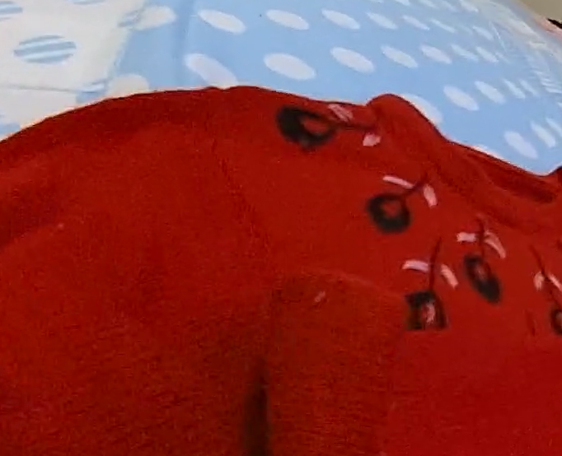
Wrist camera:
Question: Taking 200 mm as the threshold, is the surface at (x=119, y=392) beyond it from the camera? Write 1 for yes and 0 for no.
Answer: 0

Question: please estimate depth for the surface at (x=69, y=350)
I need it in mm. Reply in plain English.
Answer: The estimated depth of the surface at (x=69, y=350) from the camera is 106 mm.

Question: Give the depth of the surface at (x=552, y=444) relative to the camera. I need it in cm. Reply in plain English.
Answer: In this image, the depth of the surface at (x=552, y=444) is roughly 14.8 cm.

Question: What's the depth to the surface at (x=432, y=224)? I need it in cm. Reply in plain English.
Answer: The camera sees the surface at (x=432, y=224) at a depth of 21.0 cm.

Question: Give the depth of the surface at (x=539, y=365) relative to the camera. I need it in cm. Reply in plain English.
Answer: The surface at (x=539, y=365) appears at a camera distance of 17.3 cm.

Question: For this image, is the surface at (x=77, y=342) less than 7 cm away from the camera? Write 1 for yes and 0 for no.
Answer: 0

